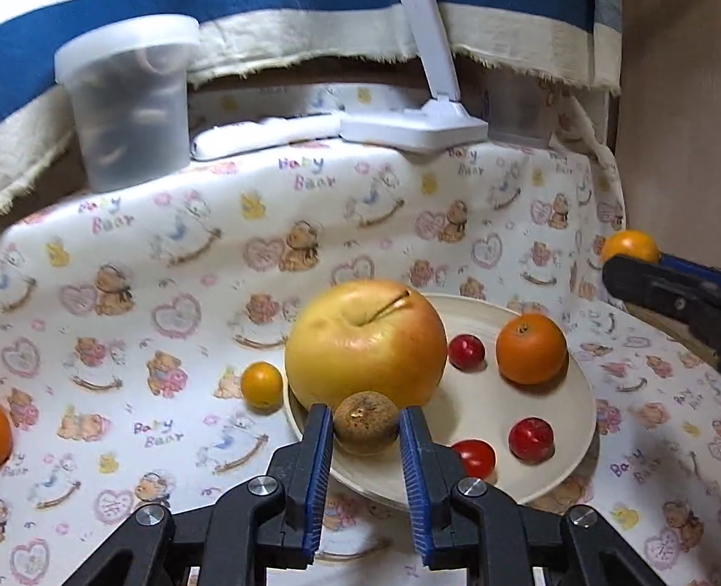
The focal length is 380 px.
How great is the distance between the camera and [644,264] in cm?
11.1

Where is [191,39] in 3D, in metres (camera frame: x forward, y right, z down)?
(0.181, -0.107, -0.165)

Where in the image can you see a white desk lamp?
(413,126)

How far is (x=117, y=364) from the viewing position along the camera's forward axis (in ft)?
0.71

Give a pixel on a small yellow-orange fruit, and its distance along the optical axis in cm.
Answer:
(262, 385), 21.9 cm

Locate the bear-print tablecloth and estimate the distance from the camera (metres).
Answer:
(121, 303), 0.206 metres

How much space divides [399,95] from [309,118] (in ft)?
0.40

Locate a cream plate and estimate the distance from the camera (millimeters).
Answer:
(577, 412), 191 millimeters

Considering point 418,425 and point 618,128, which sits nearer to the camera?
point 418,425

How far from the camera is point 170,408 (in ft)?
0.73

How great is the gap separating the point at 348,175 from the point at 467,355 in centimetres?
14.5

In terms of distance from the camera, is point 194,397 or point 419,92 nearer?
point 194,397

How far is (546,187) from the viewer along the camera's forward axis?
1.051ft

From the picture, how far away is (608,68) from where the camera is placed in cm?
21.4

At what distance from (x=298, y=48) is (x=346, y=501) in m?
0.31

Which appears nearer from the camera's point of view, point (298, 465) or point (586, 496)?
point (298, 465)

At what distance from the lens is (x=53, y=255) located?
0.556ft

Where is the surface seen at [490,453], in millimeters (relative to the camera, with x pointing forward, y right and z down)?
(169, 67, 80)

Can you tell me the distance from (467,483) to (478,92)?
362 mm

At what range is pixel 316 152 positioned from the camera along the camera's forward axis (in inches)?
9.17

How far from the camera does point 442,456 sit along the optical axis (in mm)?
86

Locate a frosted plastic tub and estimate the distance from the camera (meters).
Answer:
(133, 108), 0.173 meters

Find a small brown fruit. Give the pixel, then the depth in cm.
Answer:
(367, 421), 11.6 cm
